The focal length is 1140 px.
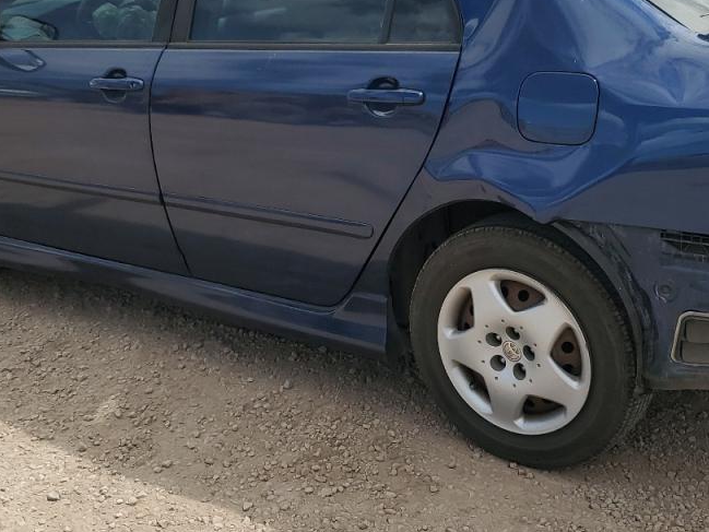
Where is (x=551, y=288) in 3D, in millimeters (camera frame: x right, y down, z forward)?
(516, 60, 2987)

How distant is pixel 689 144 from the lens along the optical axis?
8.79 ft

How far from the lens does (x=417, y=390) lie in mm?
3787

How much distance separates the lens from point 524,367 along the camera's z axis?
315 centimetres

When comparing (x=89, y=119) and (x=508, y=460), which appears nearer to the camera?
(x=508, y=460)

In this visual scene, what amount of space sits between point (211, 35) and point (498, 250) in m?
1.24

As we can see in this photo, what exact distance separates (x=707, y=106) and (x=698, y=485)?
1093 mm

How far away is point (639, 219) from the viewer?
2.79 metres

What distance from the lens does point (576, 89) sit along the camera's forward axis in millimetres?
2846

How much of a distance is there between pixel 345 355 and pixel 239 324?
0.44 metres

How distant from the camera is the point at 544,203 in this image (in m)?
2.90

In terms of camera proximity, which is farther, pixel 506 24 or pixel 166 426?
pixel 166 426

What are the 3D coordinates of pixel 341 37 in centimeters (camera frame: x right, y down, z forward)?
(-4, -67, 334)

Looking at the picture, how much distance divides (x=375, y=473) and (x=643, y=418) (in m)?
0.81

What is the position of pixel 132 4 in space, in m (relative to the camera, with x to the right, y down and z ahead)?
(-0.76, -0.89, 3.90)

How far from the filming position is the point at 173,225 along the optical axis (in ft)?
12.6

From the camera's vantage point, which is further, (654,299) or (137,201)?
(137,201)

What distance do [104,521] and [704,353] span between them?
1.68 m

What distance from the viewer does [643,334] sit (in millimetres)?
2927

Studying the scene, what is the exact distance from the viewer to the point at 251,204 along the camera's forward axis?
11.7 ft

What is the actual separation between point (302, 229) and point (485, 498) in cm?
97
